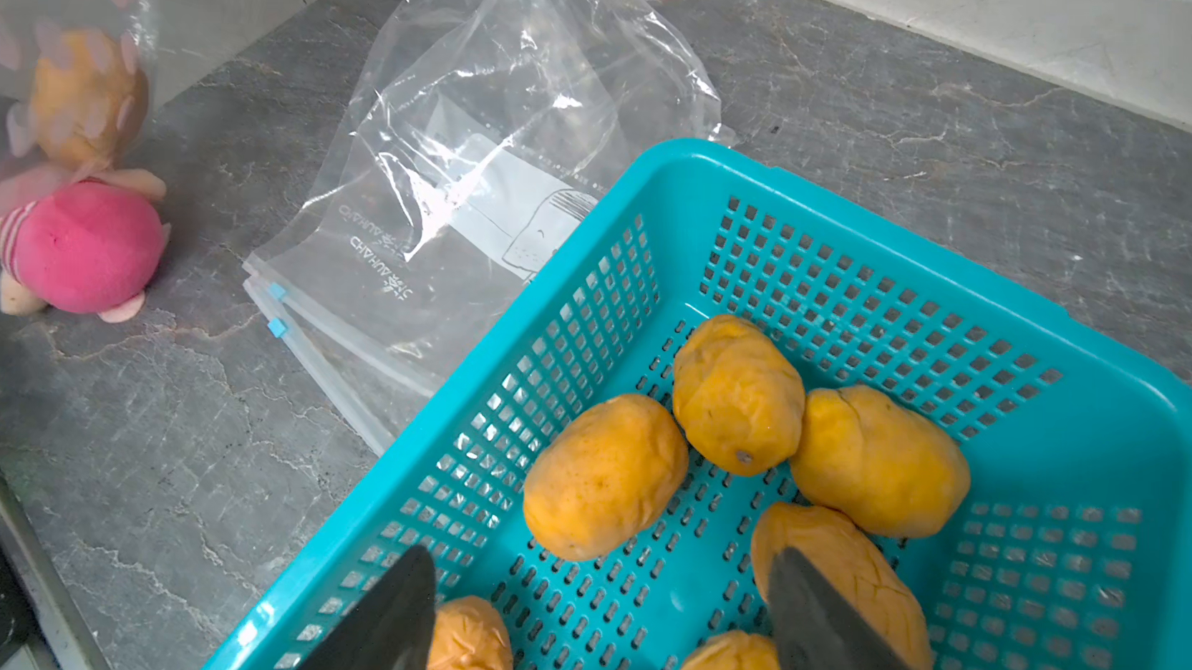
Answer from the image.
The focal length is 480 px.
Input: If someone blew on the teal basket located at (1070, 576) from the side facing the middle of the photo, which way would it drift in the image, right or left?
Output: right
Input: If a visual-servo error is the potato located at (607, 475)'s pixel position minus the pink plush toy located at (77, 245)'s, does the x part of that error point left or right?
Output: right
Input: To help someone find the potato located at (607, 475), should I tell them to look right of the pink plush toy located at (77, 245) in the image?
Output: yes
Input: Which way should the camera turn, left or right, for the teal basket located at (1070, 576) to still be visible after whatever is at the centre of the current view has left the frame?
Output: right
